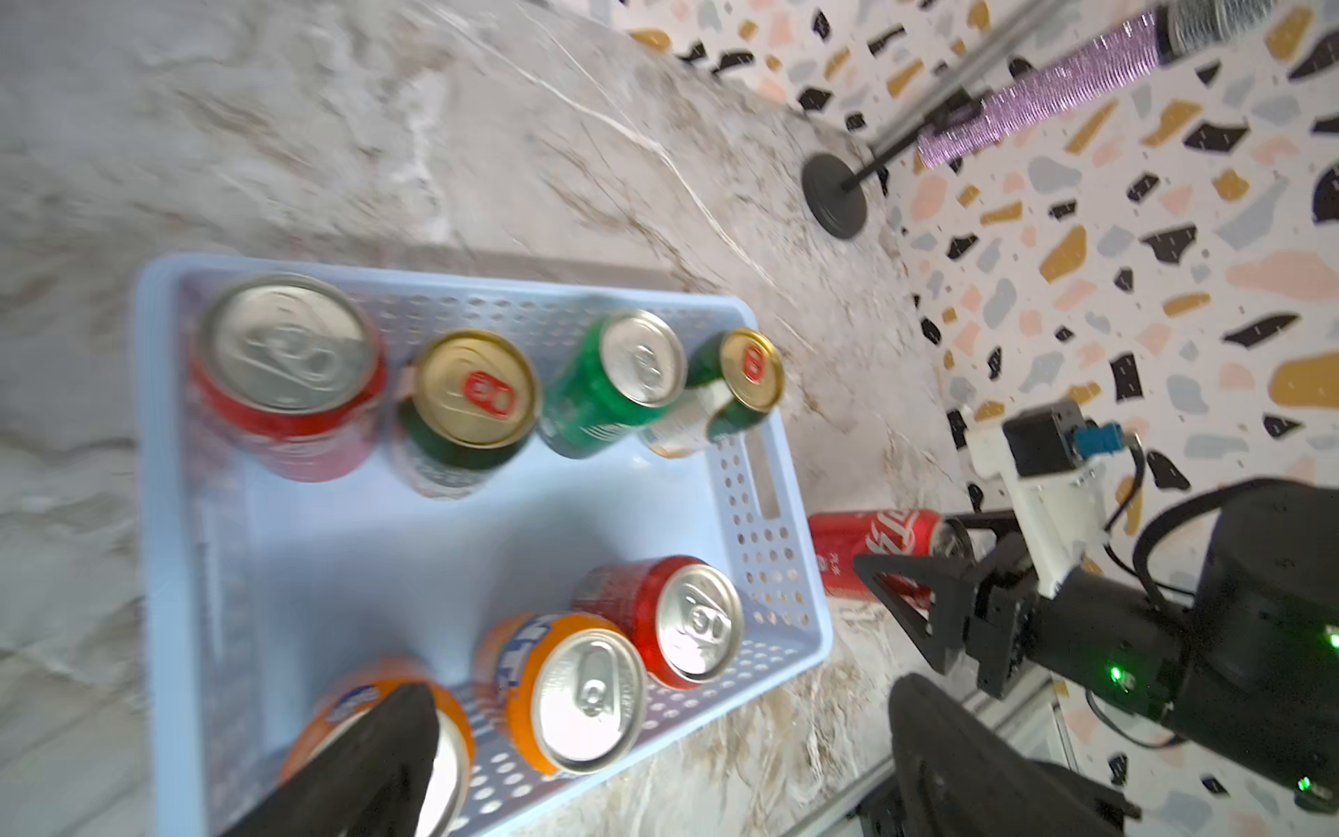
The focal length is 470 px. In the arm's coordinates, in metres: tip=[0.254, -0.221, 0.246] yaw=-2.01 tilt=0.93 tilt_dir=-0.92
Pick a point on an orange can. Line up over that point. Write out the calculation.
Orange can: pixel (560, 672)
Spot straight below the gripper: (457, 639)
Gap right in the image ~ 0.024 m
Gap up in the image ~ -0.009 m
Image right, in the arm's axes = (cos(yaw), sin(yaw)) = (cos(-2.01), sin(-2.01)) = (-0.425, -0.905)
Image up, in the arm's axes = (-sin(yaw), cos(yaw)) = (0.905, -0.425)
Move = gap right * image right + gap up * image up = 0.024 * (-0.425, -0.905) + (-0.009) * (0.905, -0.425) = (-0.018, -0.018) m
Goal = tip + move = (0.254, -0.221) + (-0.018, -0.018) = (0.236, -0.239) m
Length of the move = sqrt((-0.018)**2 + (-0.018)**2) = 0.025 m
Already lined up (within 0.02 m)? 0.025 >= 0.02, so no
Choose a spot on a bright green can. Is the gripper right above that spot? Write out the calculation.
Bright green can: pixel (621, 381)
Spot straight below the gripper: (457, 639)
Gap right in the image ~ 0.046 m
Gap up in the image ~ 0.122 m
Image right, in the arm's axes = (cos(yaw), sin(yaw)) = (cos(-2.01), sin(-2.01)) = (-0.425, -0.905)
Image up, in the arm's axes = (-sin(yaw), cos(yaw)) = (0.905, -0.425)
Move = gap right * image right + gap up * image up = 0.046 * (-0.425, -0.905) + 0.122 * (0.905, -0.425) = (0.091, -0.093) m
Goal = tip + move = (0.254, -0.221) + (0.091, -0.093) = (0.345, -0.314) m
Length of the move = sqrt(0.091**2 + (-0.093)**2) = 0.130 m
Lined up (within 0.02 m)? 0.130 >= 0.02, so no
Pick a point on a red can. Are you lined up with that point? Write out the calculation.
Red can: pixel (286, 358)
Spot straight below the gripper: (457, 639)
Gap right in the image ~ -0.092 m
Gap up in the image ~ 0.099 m
Image right, in the arm's axes = (cos(yaw), sin(yaw)) = (cos(-2.01), sin(-2.01)) = (-0.425, -0.905)
Image up, in the arm's axes = (-sin(yaw), cos(yaw)) = (0.905, -0.425)
Move = gap right * image right + gap up * image up = -0.092 * (-0.425, -0.905) + 0.099 * (0.905, -0.425) = (0.129, 0.041) m
Goal = tip + move = (0.254, -0.221) + (0.129, 0.041) = (0.383, -0.180) m
Length of the move = sqrt(0.129**2 + 0.041**2) = 0.135 m
Lined up (within 0.02 m)? 0.135 >= 0.02, so no
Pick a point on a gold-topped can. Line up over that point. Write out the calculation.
Gold-topped can: pixel (736, 373)
Spot straight below the gripper: (457, 639)
Gap right in the image ~ 0.127 m
Gap up in the image ~ 0.146 m
Image right, in the arm's axes = (cos(yaw), sin(yaw)) = (cos(-2.01), sin(-2.01)) = (-0.425, -0.905)
Image up, in the arm's axes = (-sin(yaw), cos(yaw)) = (0.905, -0.425)
Move = gap right * image right + gap up * image up = 0.127 * (-0.425, -0.905) + 0.146 * (0.905, -0.425) = (0.078, -0.177) m
Goal = tip + move = (0.254, -0.221) + (0.078, -0.177) = (0.332, -0.398) m
Length of the move = sqrt(0.078**2 + (-0.177)**2) = 0.193 m
Already lined up (within 0.02 m)? 0.193 >= 0.02, so no
